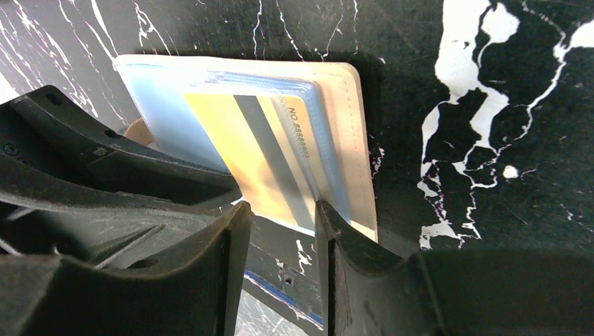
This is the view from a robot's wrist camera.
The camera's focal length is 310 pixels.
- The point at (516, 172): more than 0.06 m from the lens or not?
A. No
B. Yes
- B.
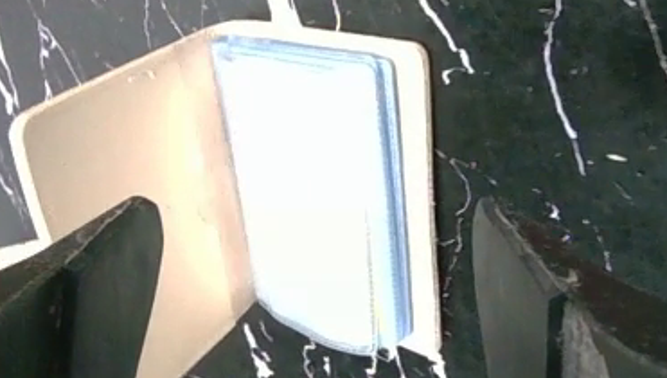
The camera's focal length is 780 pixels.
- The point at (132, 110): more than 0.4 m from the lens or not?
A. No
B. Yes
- A.
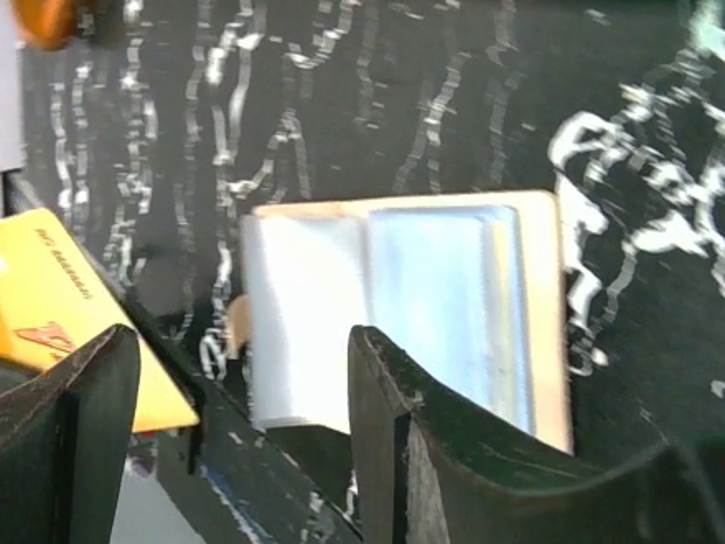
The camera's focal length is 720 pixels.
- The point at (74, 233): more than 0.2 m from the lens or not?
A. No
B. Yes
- B.
